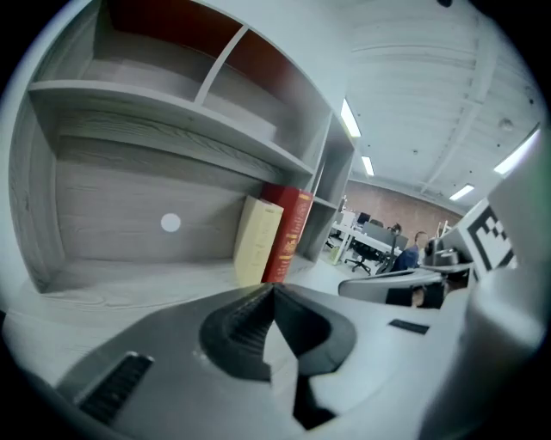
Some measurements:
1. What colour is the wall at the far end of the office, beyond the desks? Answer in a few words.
Brownish
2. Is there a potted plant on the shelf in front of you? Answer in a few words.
No, there isn't.
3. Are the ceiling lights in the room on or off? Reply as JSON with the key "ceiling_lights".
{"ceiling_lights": "on"}
4. Estimate how far the red book at 287,234 lies from the cream book at 258,241 in the physical scene.
About 2.7 inches apart.
